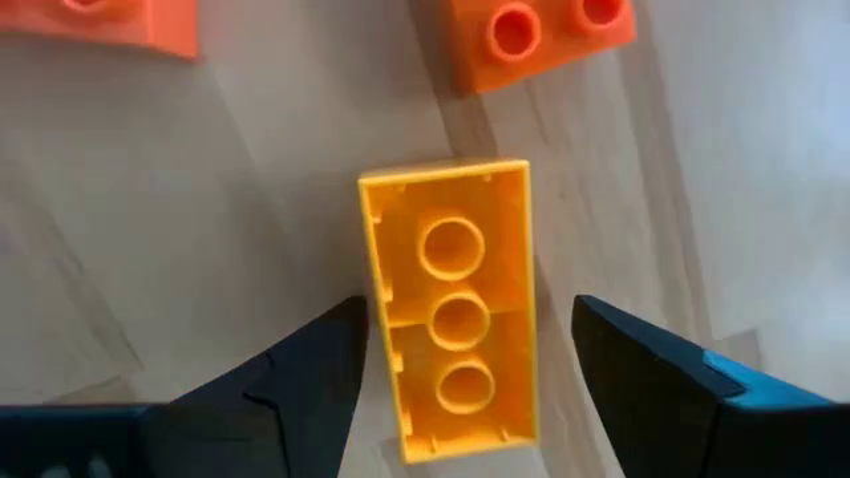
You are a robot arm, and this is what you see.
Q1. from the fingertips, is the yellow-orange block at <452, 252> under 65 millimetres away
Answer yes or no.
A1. Yes.

